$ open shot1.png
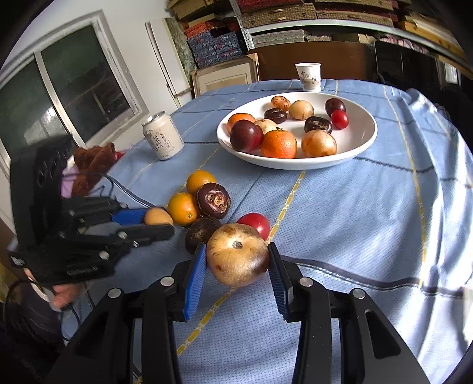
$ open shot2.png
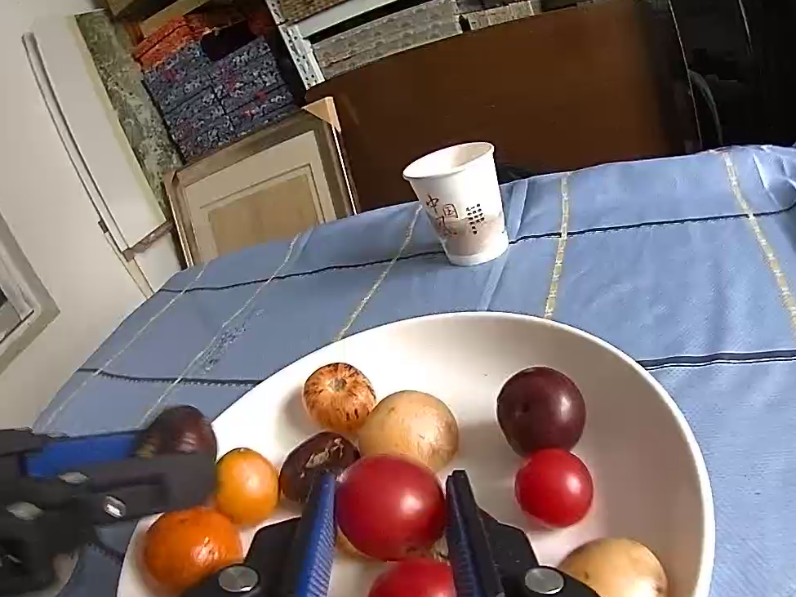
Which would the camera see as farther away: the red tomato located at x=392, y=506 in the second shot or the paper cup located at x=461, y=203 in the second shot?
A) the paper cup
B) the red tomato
A)

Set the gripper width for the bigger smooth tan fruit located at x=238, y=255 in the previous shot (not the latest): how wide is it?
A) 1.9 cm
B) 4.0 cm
B)

